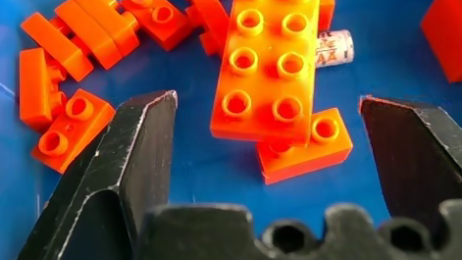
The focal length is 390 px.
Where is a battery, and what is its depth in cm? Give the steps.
Location: (335, 45)
Edge pixels: (332, 31), (335, 65)
Size in the image = sqrt((335 - 332)^2 + (65 - 31)^2) = 34 px
True size ≈ 1.4 cm
Depth = focal length * true size / size in the image = 390 * 1.4 / 34 = 16.1 cm
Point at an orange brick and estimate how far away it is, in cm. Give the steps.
Location: (282, 161)
Edge pixels: (260, 161), (347, 131)
Size in the image = sqrt((347 - 260)^2 + (161 - 131)^2) = 92 px
True size ≈ 3.2 cm
Depth = focal length * true size / size in the image = 390 * 3.2 / 92 = 13.6 cm
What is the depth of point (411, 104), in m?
0.083
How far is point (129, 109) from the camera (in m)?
0.081
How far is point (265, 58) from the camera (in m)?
0.125
